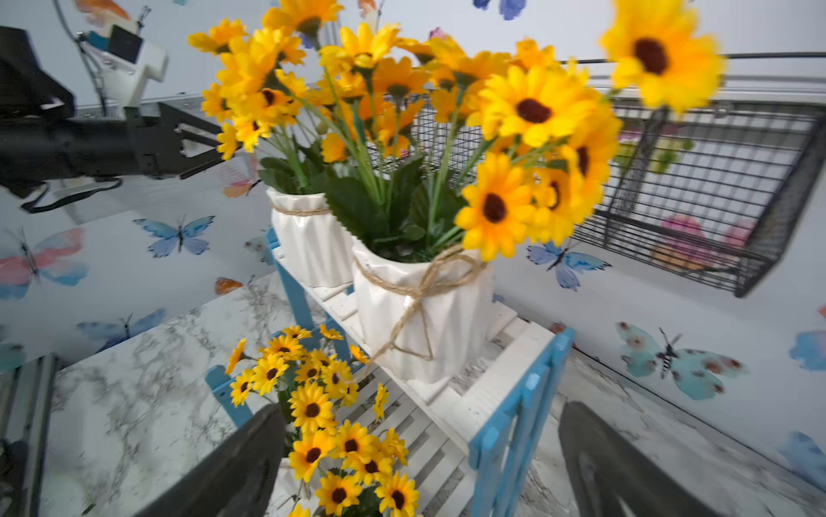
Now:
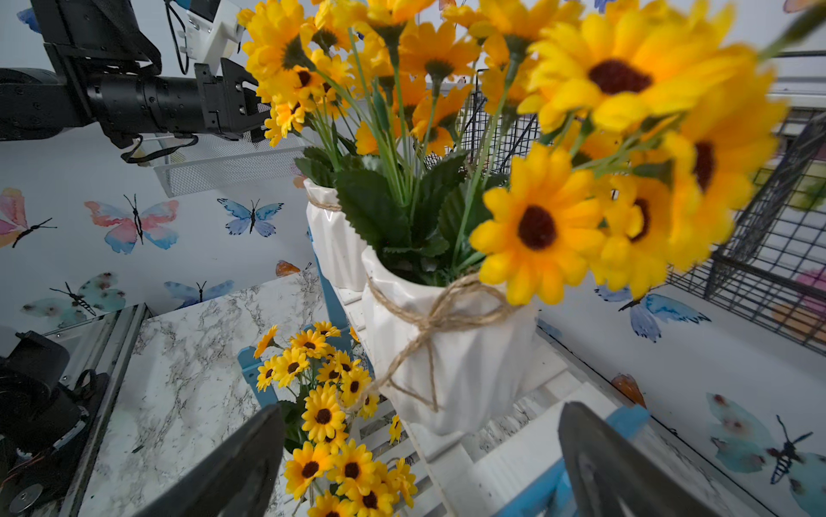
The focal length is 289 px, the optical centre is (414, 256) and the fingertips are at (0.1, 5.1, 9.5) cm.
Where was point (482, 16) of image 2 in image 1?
[430, 50]
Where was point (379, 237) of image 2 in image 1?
[364, 232]
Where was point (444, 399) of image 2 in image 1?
[435, 351]
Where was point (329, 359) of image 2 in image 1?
[304, 360]
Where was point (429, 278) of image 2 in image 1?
[408, 259]
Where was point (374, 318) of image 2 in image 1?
[371, 298]
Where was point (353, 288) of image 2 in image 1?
[328, 284]
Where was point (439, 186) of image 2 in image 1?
[405, 184]
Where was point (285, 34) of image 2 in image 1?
[265, 67]
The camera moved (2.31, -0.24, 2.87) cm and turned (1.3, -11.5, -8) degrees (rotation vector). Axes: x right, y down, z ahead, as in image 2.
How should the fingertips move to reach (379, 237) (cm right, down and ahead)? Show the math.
Match in image 1: (364, 232)
Lens distortion: small
With the camera's turn undone = (364, 232) rotated by (-1.3, 11.5, 8) degrees = (426, 236)
Shift in x = 426 - 379 = 47 px
Pixels from centre = 426 - 414 = 12 px
Depth = (focal length * move right - pixels from centre * move ahead) / shift = (289 * 2.31 - 12 * 2.87) / 47 = (667.59 - 34.44) / 47 = 633.15 / 47 = 13.5 cm
Right of the camera = (x - centre x) * depth / focal length = (379 - 414) * 13.5 / 289 = -1.6 cm
Down from the camera = (y - centre y) * depth / focal length = (237 - 256) * 13.5 / 289 = -0.9 cm
From the fingertips = (right, down, depth) - fingertips = (-1.6, -0.9, 13.5) - (0.1, 5.1, 9.5) = (-1.7, -6.0, 4.0) cm
Between the fingers? no
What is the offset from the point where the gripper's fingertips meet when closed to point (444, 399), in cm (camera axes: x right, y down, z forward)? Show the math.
Match in image 1: (435, 351)
Lens distortion: small
With the camera's turn undone = (435, 351) rotated by (-1.3, 11.5, 8) degrees = (481, 368)
Shift in x = 481 - 444 = 37 px
Pixels from centre = 481 - 414 = 67 px
Depth = (focal length * move right - pixels from centre * move ahead) / shift = (289 * 2.31 - 67 * 2.87) / 37 = (667.59 - 192.29) / 37 = 475.3 / 37 = 12.8 cm
Right of the camera ≈ 1.3 cm
Down from the camera ≈ 5.9 cm
From the fingertips = (right, down, depth) - fingertips = (1.3, 5.9, 12.8) - (0.1, 5.1, 9.5) = (1.2, 0.8, 3.3) cm
Between the fingers? no
